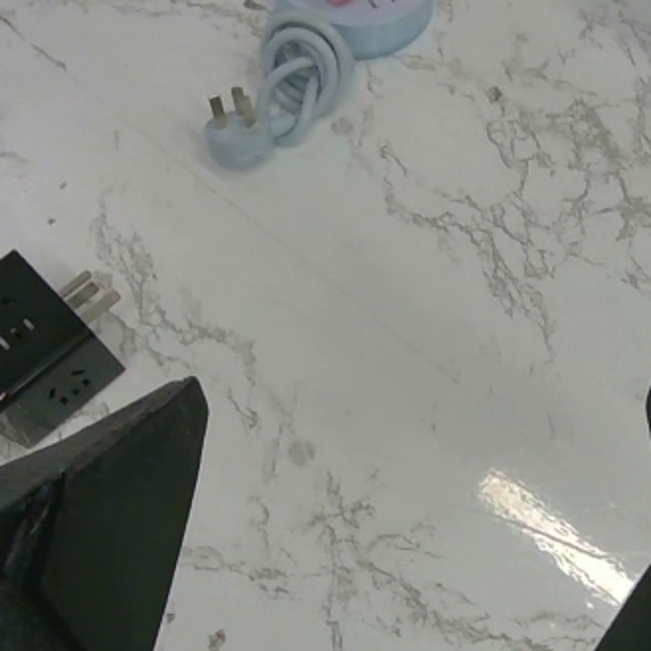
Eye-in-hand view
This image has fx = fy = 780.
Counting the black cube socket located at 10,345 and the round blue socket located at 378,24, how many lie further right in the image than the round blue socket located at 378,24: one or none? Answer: none
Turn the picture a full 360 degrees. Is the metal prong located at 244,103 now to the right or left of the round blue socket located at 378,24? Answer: left
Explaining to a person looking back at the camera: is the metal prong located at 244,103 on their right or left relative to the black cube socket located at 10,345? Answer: left
